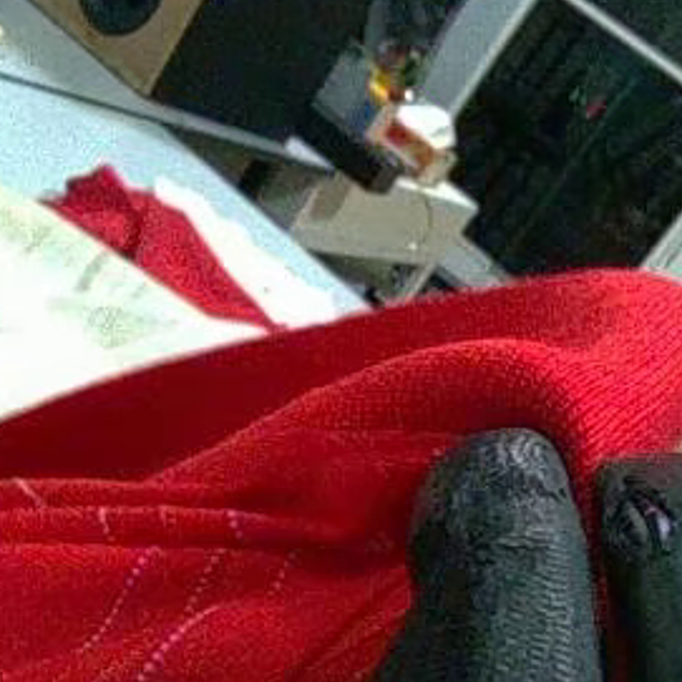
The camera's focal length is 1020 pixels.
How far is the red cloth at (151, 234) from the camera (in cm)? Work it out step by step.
Real span ≈ 14.4 cm
Edges: (71, 180), (259, 307)
Apparent span = √((259 - 71)² + (307 - 180)²) = 227 px
Distance = focal length × real span / apparent span = 1020 × 14.4 / 227 = 64.7 cm
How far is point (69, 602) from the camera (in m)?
0.104
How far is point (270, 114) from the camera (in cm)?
111.1
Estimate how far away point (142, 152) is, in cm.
82.2
